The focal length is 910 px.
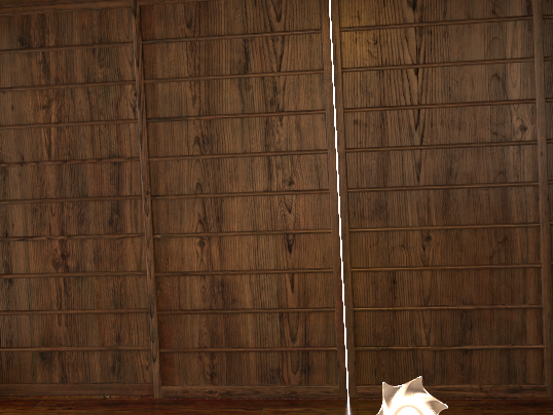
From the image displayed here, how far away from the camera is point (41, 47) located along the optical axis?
4.48 meters

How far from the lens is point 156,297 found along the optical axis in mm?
4548

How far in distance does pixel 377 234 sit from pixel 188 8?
1.42 meters

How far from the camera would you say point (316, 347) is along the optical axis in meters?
4.51

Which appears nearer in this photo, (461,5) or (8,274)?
(461,5)

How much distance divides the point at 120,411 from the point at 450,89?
86.7 inches

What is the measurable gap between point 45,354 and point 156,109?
141cm

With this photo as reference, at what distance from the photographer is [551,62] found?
4.29m

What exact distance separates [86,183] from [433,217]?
1717mm

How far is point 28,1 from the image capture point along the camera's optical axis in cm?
440

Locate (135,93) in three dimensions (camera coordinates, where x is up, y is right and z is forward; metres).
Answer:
(0.57, -0.70, 4.48)

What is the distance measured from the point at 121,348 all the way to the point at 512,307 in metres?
1.92

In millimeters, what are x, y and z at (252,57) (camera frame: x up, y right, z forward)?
(727, -117, 4368)

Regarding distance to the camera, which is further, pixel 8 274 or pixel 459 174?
pixel 8 274

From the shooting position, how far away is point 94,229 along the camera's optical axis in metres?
4.59

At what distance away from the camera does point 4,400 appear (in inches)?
184

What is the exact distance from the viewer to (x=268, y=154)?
173 inches

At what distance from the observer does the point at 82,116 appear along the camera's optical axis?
4.53 meters

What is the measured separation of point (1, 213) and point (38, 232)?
221 millimetres

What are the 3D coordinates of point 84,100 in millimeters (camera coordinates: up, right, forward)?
(539, -964, 4512)
